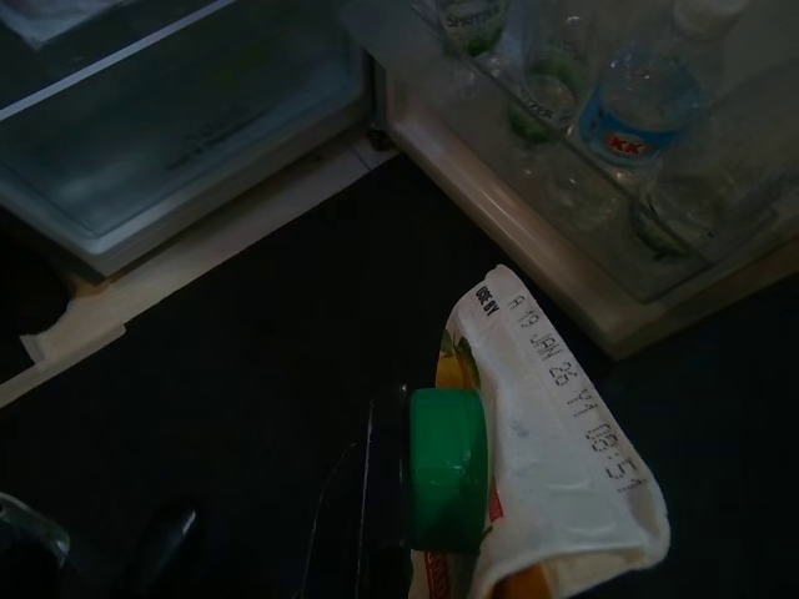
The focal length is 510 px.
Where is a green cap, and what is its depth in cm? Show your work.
Position in the image: (447, 418)
Opposite edges: (448, 389), (448, 552)
Span in the image = 552 - 389 = 163 px
Actual span ≈ 2.6 cm
Depth = focal length × actual span / span in the image = 510 × 2.6 / 163 = 8.1 cm
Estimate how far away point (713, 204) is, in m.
0.317
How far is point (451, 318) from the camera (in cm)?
11.0
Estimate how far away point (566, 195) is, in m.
0.404
